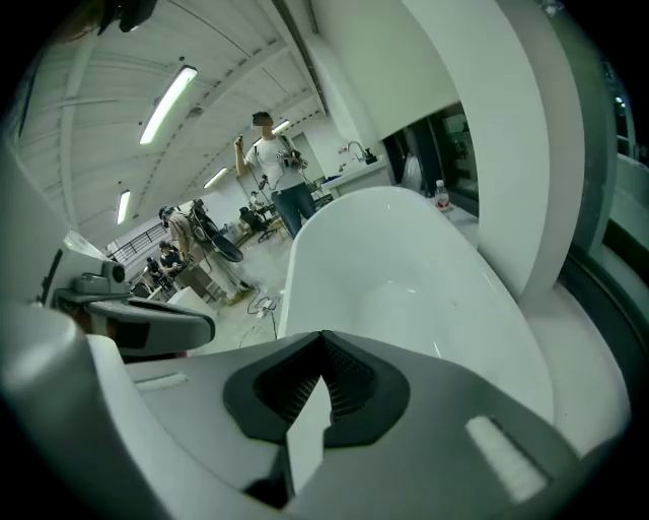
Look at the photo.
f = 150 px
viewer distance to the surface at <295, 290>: 59.4 cm
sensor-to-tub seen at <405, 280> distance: 84.8 cm
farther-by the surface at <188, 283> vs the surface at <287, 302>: 167.3 cm
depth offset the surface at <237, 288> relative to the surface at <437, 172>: 110.9 cm
